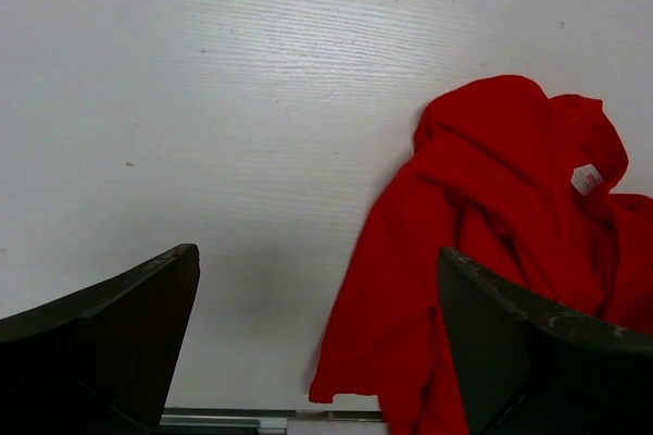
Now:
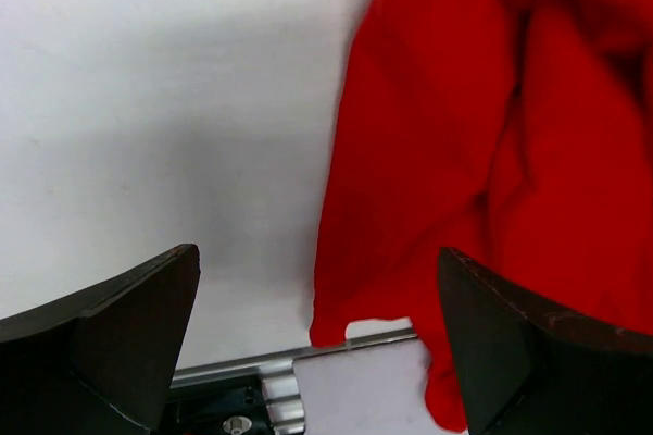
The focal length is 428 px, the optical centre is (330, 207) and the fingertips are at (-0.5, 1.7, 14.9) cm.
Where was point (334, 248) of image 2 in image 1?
[338, 327]
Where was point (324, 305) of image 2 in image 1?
[325, 369]
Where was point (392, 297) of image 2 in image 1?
[374, 373]
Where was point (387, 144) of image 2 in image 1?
[382, 266]
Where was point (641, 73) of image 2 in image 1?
[517, 250]
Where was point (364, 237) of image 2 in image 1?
[359, 324]
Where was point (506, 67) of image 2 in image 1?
[451, 235]
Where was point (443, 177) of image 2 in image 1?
[413, 292]
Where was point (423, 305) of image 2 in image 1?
[392, 386]
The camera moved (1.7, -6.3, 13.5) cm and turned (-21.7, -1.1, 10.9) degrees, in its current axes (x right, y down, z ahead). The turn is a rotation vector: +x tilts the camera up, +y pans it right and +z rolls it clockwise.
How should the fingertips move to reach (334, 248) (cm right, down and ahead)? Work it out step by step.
In image 1: (338, 327)
Lens distortion: small
Corrected for the turn = (338, 327) rotated by (21.7, 1.1, -10.9) degrees = (353, 158)
Parallax in y = 158 - 248 = -90 px
Pixels from centre = 158 - 207 = -49 px
Depth = (focal length * move down - pixels from centre * move ahead) / parallax = (428 * (-6.3) - (-49) * 13.5) / (-90) = (-2696.4 - (-661.5)) / (-90) = -2034.9 / (-90) = 22.6 cm
Right of the camera = (x - centre x) * depth / focal length = (334 - 330) * 22.6 / 428 = 0.2 cm
Down from the camera = (y - centre y) * depth / focal length = (248 - 207) * 22.6 / 428 = 2.2 cm
From the fingertips = (right, down, depth) - fingertips = (0.2, 2.2, 22.6) - (-0.5, 1.7, 14.9) = (0.7, 0.5, 7.7) cm
Between the fingers? no
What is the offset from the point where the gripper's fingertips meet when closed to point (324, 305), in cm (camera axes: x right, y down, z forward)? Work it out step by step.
In image 1: (325, 369)
Lens distortion: small
Corrected for the turn = (325, 369) rotated by (21.7, 1.1, -10.9) degrees = (347, 198)
Parallax in y = 198 - 305 = -107 px
Pixels from centre = 198 - 207 = -9 px
Depth = (focal length * move down - pixels from centre * move ahead) / parallax = (428 * (-6.3) - (-9) * 13.5) / (-107) = (-2696.4 - (-121.5)) / (-107) = -2574.9 / (-107) = 24.1 cm
Right of the camera = (x - centre x) * depth / focal length = (324 - 330) * 24.1 / 428 = -0.3 cm
Down from the camera = (y - centre y) * depth / focal length = (305 - 207) * 24.1 / 428 = 5.5 cm
From the fingertips = (right, down, depth) - fingertips = (-0.3, 5.5, 24.1) - (-0.5, 1.7, 14.9) = (0.2, 3.8, 9.2) cm
Between the fingers? no
